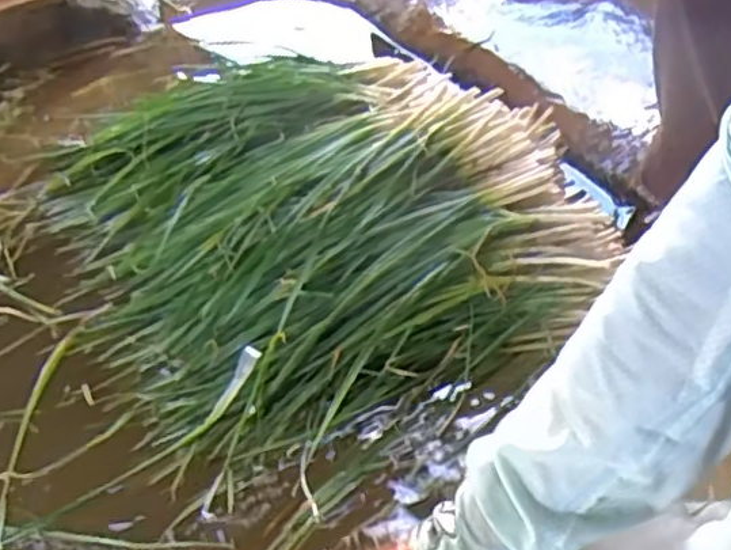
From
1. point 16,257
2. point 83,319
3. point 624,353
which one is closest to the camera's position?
point 624,353

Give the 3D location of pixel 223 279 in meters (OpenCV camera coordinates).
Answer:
(-0.133, 0.004, 0.725)

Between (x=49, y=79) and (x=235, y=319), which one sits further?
(x=49, y=79)

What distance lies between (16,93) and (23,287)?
0.45 metres

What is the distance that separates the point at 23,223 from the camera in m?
0.88

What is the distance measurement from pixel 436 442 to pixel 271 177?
34.2 centimetres

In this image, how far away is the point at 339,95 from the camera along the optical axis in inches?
34.62

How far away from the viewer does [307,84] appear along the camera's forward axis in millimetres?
892

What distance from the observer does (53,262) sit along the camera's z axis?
822 mm

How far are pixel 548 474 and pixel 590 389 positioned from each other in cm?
5.2

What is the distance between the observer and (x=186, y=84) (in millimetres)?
1006

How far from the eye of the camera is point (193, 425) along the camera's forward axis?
0.62 metres

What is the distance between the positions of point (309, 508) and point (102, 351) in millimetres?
279

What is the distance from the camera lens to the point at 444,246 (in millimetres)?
647

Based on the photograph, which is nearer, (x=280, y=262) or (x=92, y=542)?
(x=92, y=542)

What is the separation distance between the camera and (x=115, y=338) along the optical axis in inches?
28.22

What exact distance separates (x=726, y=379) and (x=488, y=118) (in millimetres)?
447

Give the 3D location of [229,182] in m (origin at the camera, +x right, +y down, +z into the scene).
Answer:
(-0.141, -0.096, 0.814)

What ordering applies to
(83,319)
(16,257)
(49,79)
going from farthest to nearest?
(49,79)
(16,257)
(83,319)

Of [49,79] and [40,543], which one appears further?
[49,79]

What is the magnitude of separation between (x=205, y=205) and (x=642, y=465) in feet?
1.83

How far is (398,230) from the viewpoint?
2.179 ft

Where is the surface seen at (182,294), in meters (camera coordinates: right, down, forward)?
(-0.174, 0.019, 0.738)
